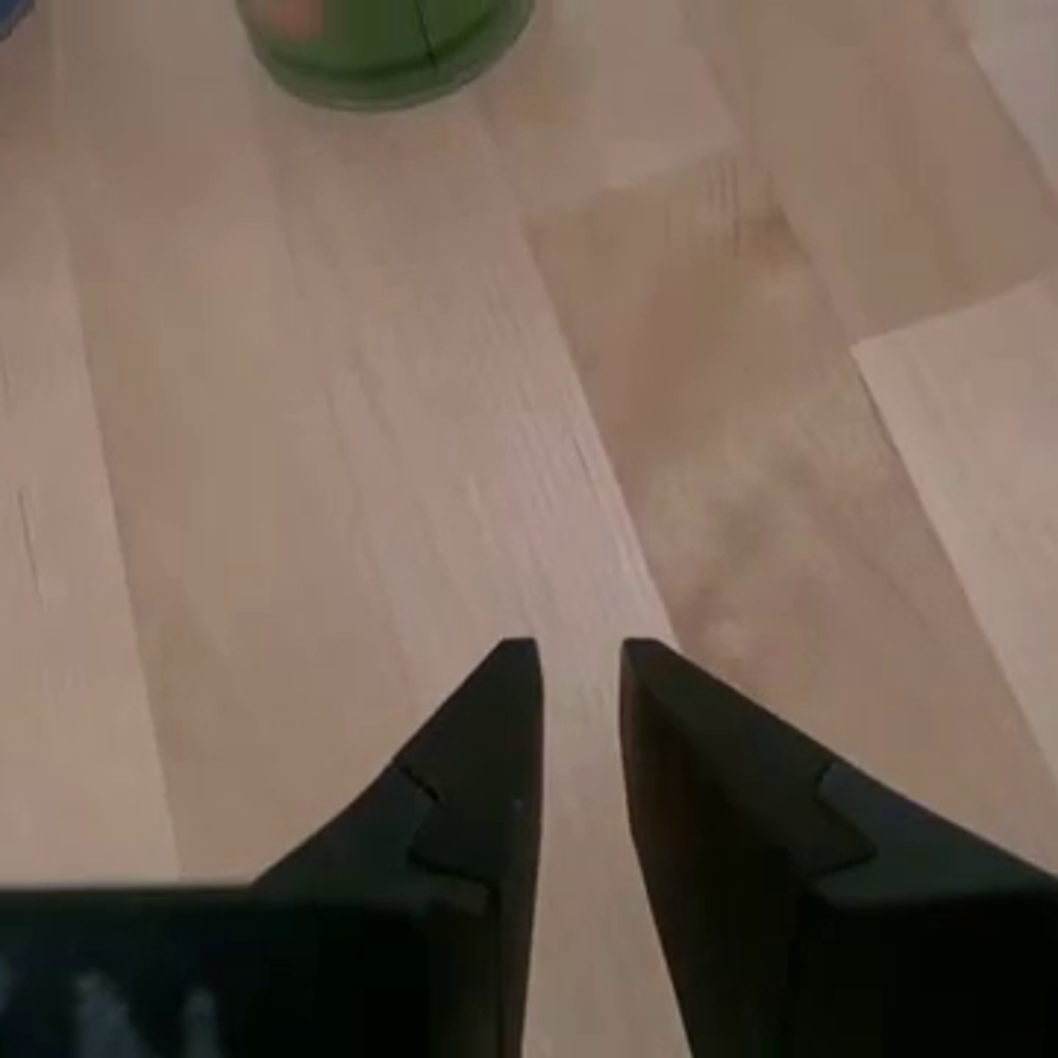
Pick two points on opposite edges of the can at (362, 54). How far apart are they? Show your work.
True size ≈ 5.3 cm
Edge pixels: (257, 54), (501, 54)
Size in the image = 501 - 257 = 244 px
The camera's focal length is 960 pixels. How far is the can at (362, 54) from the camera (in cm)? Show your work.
Depth = focal length * true size / size in the image = 960 * 5.3 / 244 = 20.9 cm
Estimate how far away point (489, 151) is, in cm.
19.6
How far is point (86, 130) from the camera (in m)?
0.214
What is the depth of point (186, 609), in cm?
17.6
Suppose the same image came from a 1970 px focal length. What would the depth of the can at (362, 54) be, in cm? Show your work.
Depth = focal length * true size / size in the image = 1970 * 5.3 / 244 = 42.8 cm
